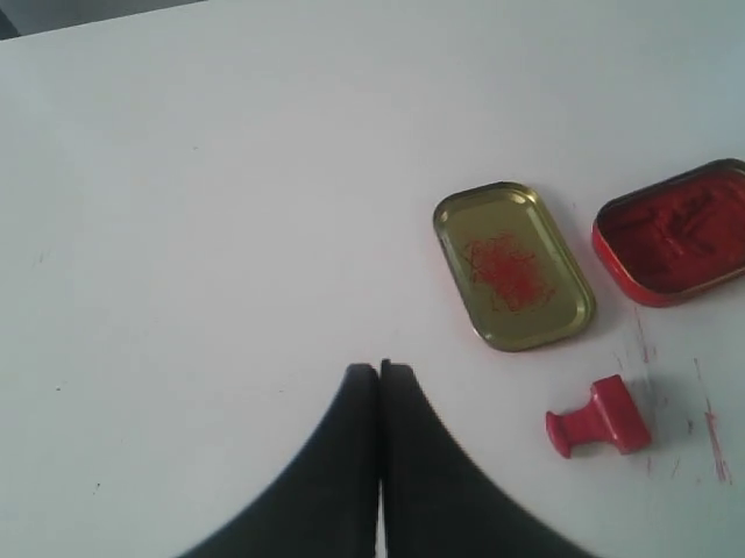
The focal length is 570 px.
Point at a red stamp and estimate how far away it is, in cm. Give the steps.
Position in the image: (600, 419)
Opposite edges: (554, 447), (636, 406)
Span in the image = √((636 - 554)² + (447 - 406)²) = 92 px
Actual span ≈ 5.4 cm
Distance = focal length · actual span / span in the image = 570 · 5.4 / 92 = 33.5 cm
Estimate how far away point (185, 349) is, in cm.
41.2
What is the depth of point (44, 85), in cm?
58.8
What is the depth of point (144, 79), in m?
0.578
